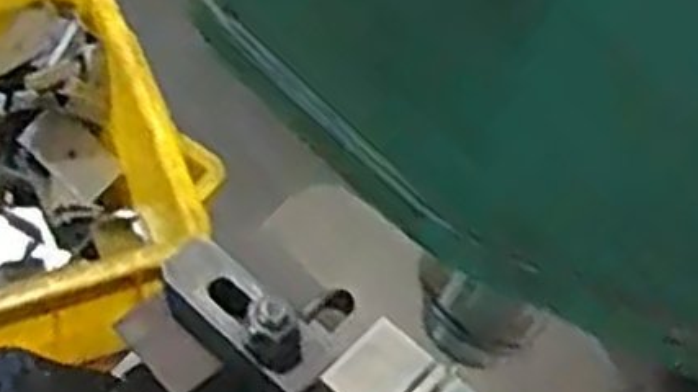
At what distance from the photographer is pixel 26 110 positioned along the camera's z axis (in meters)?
0.741

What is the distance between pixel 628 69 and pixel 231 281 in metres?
0.388

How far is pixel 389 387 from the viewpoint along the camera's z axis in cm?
46.6

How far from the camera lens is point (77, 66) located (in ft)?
2.387

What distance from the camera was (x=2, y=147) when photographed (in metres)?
0.743

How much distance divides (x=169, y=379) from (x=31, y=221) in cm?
25.3

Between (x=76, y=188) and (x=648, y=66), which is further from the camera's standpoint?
(x=76, y=188)

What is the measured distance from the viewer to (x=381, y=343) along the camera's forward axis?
0.477 metres

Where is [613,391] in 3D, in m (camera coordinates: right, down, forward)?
(0.130, 0.097, 0.591)

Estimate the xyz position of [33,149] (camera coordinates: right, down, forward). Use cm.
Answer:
(-20.9, -3.1, 74.3)

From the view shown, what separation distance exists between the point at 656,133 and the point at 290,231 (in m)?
0.452

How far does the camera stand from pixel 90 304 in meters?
0.644

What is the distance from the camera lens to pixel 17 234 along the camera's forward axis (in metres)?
0.743

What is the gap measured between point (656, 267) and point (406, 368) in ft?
0.932

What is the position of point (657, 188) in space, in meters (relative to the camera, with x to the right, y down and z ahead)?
(0.047, -0.001, 0.185)

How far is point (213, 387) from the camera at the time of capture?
0.525 m

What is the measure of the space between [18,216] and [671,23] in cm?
63.4

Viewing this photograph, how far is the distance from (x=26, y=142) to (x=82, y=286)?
0.534ft

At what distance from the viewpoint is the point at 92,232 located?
0.722m
